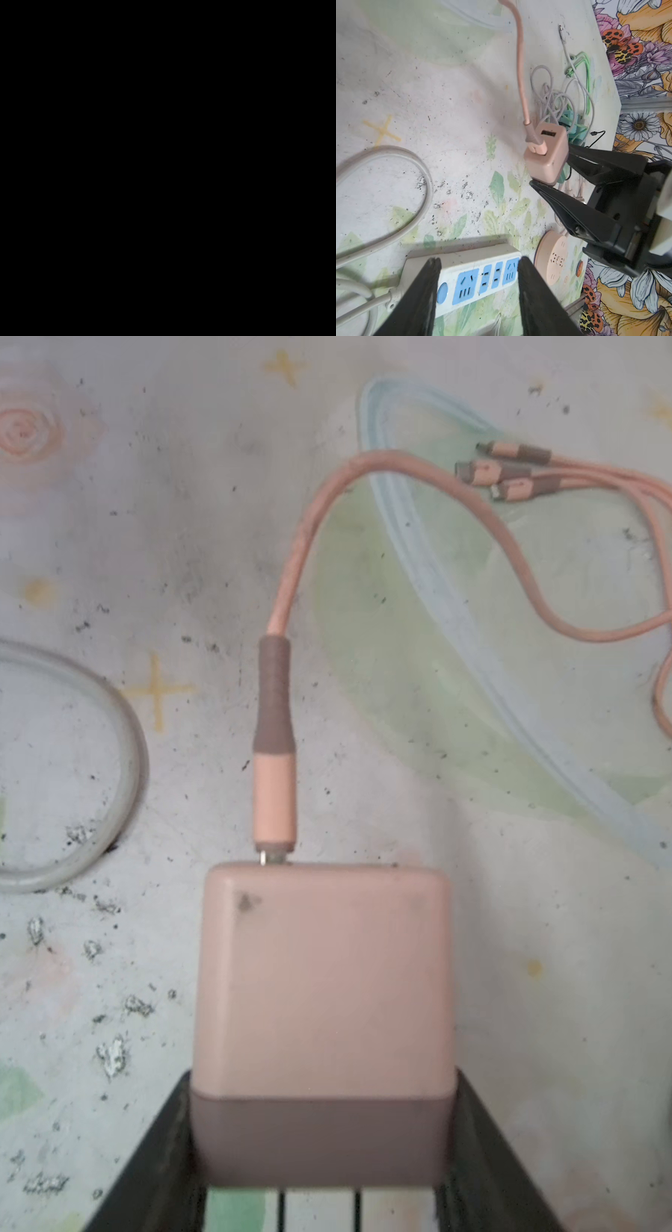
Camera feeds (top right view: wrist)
The forward distance from the fingertips along the gripper's axis to the strip located at (479, 279) is 8.8 centimeters.
In image space, the end effector points at the strip located at (479, 279) after moving down.
